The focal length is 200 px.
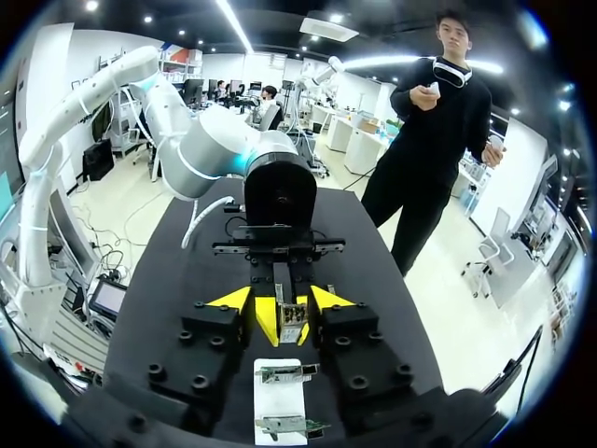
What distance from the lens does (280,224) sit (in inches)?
7.77

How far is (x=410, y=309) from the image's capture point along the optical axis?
0.369m

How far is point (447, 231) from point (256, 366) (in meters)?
3.016

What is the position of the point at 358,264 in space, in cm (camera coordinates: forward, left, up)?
(47.3, -18.2, -12.0)

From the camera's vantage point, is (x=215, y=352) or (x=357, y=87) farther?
(x=357, y=87)

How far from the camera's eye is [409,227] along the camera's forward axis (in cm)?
87.5

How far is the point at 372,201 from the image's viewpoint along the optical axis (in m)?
0.987

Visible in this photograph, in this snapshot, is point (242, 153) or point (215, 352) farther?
point (242, 153)

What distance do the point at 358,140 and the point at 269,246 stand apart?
3.099 meters

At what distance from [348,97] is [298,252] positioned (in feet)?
20.806

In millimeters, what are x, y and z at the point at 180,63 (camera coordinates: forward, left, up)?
(3239, 2669, 3848)

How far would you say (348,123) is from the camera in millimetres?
3067

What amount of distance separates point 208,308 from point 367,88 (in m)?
6.802

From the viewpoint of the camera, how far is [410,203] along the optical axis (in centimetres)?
83.1

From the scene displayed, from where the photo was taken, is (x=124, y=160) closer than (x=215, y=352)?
No

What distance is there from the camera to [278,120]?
2.158 m

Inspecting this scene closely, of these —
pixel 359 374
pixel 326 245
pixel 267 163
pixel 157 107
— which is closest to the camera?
pixel 359 374

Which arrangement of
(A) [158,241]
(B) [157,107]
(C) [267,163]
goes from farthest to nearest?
(A) [158,241], (B) [157,107], (C) [267,163]

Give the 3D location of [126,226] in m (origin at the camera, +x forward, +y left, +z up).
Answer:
(1.380, 1.491, -0.079)

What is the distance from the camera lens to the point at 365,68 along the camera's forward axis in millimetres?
4526

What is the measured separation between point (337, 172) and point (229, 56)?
492.6 centimetres

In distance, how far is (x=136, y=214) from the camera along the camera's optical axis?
152.8cm

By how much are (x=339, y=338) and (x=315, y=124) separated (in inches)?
208.91
